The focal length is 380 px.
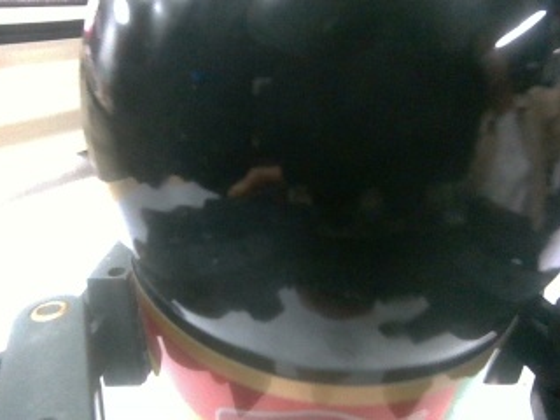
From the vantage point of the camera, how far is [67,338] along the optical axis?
0.062m

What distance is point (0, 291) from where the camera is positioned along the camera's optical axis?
0.228 m

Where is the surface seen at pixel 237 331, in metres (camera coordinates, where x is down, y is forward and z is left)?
(0.020, 0.062, 0.007)

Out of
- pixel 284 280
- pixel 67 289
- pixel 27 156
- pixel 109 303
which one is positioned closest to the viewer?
pixel 284 280

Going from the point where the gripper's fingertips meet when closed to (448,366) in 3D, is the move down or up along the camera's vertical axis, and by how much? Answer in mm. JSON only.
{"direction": "down", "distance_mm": 19}

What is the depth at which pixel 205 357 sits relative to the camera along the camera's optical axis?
69mm

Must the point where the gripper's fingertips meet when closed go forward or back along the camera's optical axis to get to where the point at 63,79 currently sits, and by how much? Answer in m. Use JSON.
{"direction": "forward", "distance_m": 1.201}

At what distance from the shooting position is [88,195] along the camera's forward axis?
1.212 feet

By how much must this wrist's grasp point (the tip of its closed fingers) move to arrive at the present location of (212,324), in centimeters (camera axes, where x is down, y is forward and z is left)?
(1.2, -5.0, 1.5)

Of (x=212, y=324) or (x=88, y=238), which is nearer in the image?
(x=212, y=324)

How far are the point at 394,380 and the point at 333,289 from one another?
24 mm

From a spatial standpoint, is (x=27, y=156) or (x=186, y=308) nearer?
(x=186, y=308)

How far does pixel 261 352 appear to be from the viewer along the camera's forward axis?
0.208 feet

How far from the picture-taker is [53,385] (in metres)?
0.052

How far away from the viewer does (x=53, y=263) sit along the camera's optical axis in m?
0.253

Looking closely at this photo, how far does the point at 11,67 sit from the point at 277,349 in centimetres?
149.1

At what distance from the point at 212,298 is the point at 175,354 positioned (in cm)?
2.3

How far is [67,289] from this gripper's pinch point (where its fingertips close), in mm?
187

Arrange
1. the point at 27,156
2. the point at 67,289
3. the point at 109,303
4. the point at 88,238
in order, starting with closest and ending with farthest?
the point at 109,303 → the point at 67,289 → the point at 88,238 → the point at 27,156

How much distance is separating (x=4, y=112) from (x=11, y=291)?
128.0cm

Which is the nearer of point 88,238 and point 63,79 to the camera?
point 88,238

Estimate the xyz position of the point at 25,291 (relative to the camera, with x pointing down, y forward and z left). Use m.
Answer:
(0.051, 0.229, 0.160)

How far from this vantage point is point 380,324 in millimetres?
56

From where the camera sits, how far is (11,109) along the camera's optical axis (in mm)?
1213

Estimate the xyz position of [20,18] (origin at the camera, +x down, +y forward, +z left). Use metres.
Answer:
(-0.485, 0.922, 0.658)
